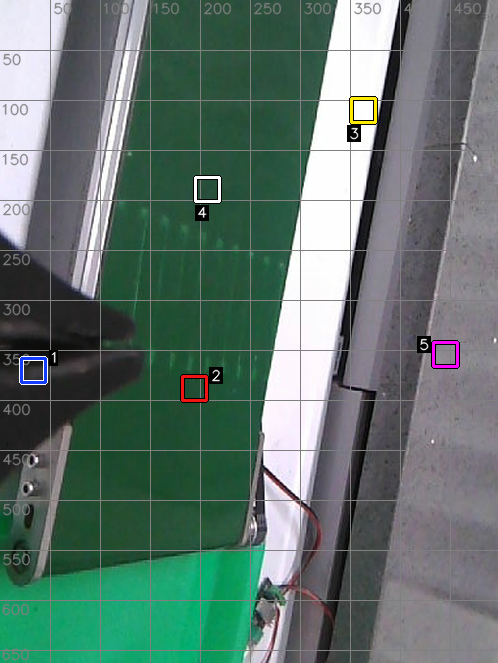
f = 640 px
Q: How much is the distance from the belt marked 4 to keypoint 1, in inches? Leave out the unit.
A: 11.7
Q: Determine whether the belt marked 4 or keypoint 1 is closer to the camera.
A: keypoint 1
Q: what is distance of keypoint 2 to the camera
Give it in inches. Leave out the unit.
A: 14.7
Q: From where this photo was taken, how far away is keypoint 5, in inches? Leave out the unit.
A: 22.6
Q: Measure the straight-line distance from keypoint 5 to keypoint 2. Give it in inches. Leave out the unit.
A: 11.3
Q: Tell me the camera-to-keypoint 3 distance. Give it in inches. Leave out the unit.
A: 23.3
